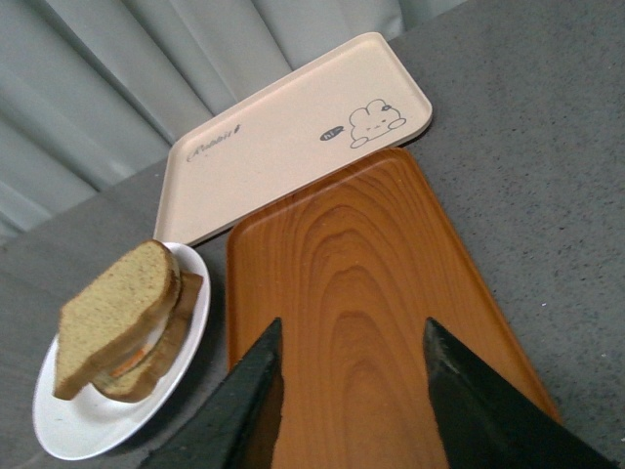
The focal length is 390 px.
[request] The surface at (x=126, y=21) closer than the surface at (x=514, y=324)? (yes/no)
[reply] no
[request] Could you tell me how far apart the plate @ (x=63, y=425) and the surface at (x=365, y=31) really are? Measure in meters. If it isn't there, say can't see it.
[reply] approx. 0.610m
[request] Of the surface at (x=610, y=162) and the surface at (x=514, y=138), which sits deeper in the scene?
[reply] the surface at (x=514, y=138)
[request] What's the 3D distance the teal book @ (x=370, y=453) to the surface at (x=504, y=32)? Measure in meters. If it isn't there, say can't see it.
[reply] can't see it
